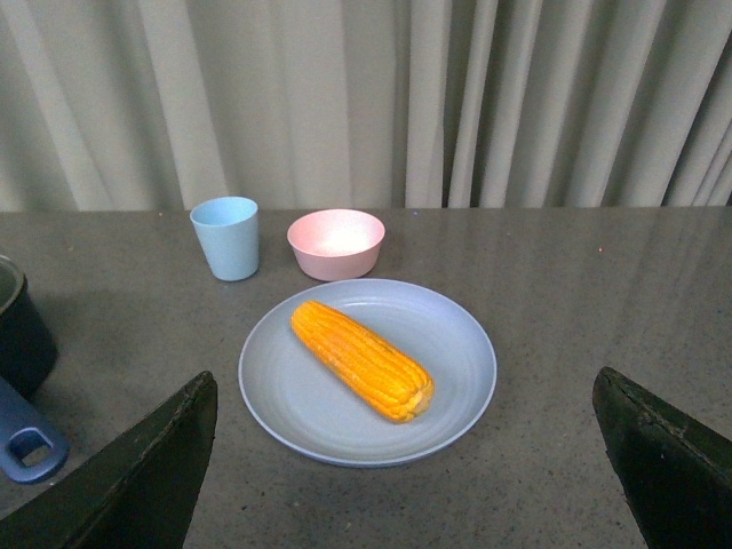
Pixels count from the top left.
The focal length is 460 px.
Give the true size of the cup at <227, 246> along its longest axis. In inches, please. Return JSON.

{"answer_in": 4}

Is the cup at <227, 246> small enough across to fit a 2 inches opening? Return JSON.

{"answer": false}

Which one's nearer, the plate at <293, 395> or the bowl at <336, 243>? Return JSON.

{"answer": "plate"}

